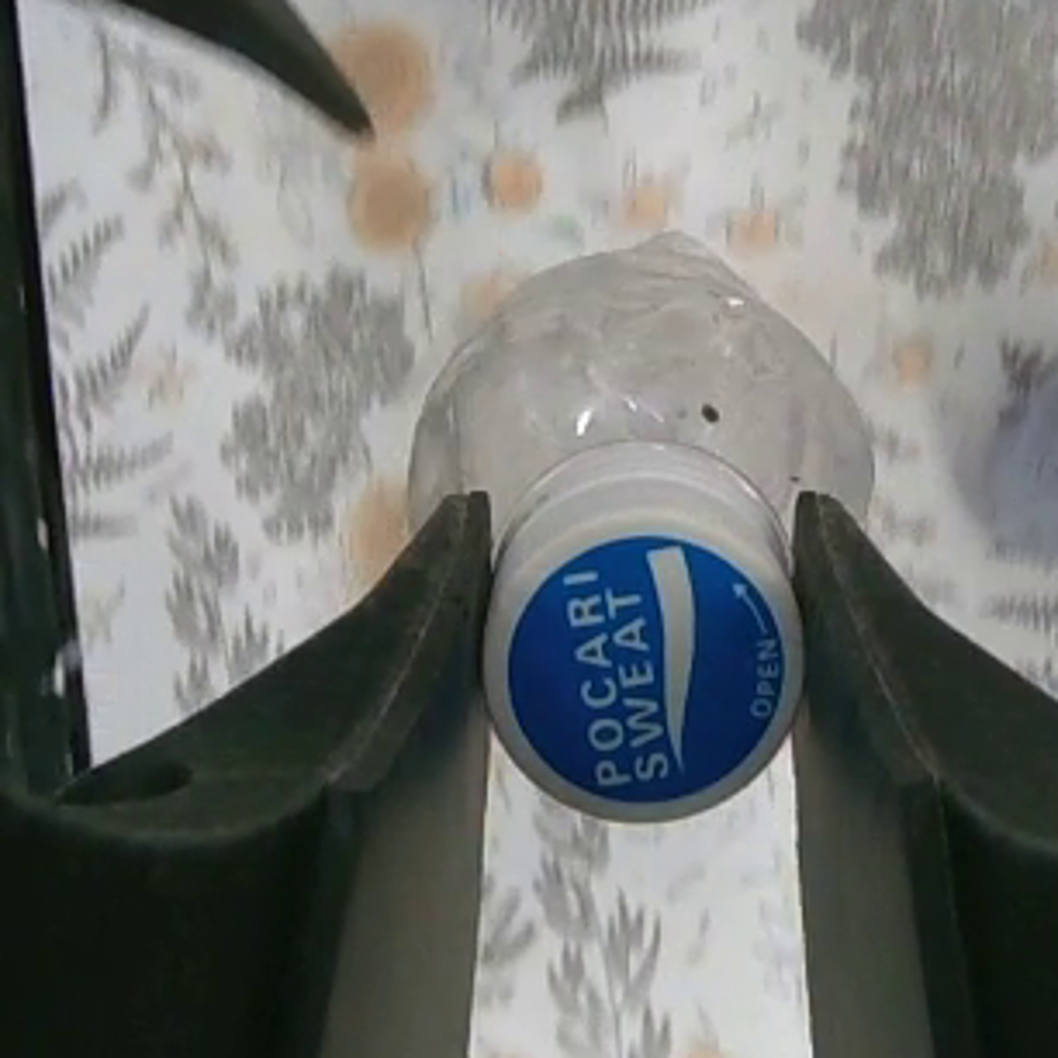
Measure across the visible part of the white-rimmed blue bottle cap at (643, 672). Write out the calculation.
Actual size: about 3.6 cm
Opposite edges: (643, 444), (643, 821)
Apparent size = 821 - 444 = 377 px
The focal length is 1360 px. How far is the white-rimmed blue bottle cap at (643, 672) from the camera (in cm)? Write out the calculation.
Depth = focal length * actual size / apparent size = 1360 * 3.6 / 377 = 13.0 cm
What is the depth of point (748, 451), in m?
0.155
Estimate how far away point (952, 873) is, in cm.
6.7
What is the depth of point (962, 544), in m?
0.410
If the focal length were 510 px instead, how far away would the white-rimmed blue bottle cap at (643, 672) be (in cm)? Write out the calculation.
Depth = focal length * actual size / apparent size = 510 * 3.6 / 377 = 4.9 cm
